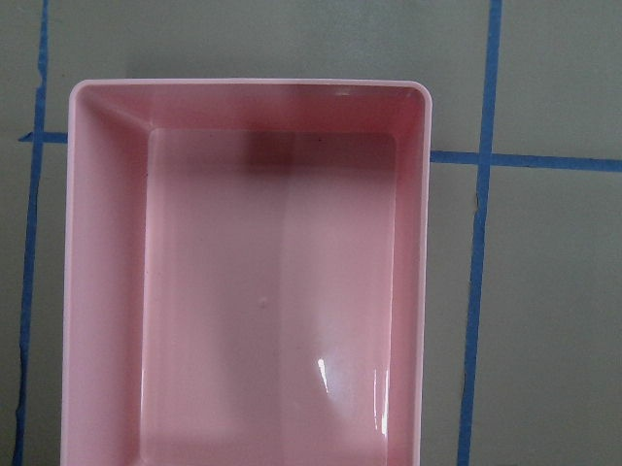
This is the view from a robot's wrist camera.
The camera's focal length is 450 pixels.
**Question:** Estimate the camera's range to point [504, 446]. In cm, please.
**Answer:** 38.2 centimetres

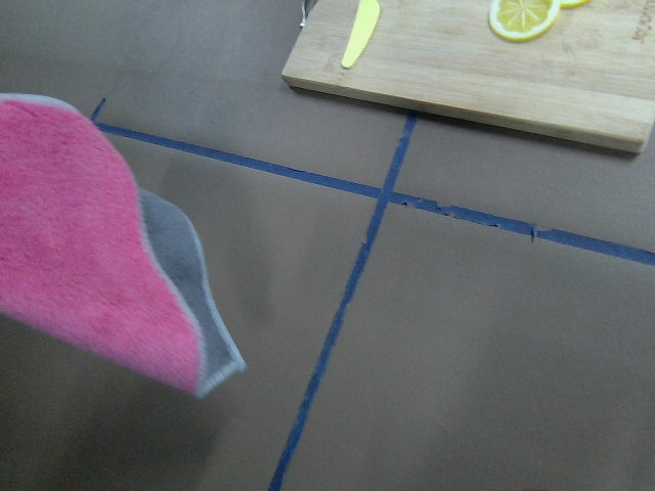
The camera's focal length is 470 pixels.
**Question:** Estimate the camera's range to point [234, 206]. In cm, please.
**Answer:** 47.4 centimetres

